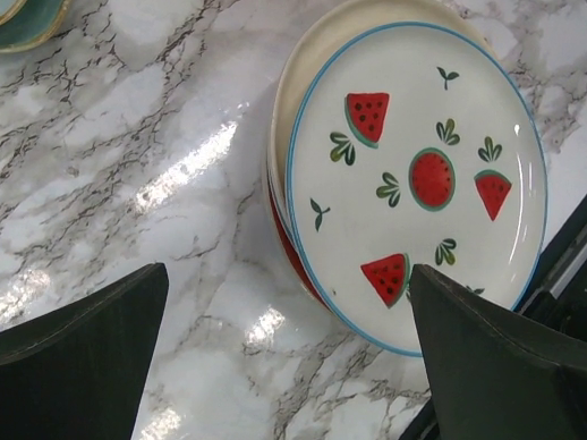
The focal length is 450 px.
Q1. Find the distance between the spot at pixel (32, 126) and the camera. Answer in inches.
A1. 10.0in from the camera.

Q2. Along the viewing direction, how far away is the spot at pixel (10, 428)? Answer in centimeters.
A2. The spot at pixel (10, 428) sits about 7.5cm away.

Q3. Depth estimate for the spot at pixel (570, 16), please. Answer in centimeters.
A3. 43.6cm or so.

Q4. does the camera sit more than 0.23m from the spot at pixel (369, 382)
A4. yes

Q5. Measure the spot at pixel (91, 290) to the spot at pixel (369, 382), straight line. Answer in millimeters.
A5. Roughly 192mm.

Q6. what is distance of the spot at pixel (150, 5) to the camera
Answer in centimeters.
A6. 28.7cm or so.

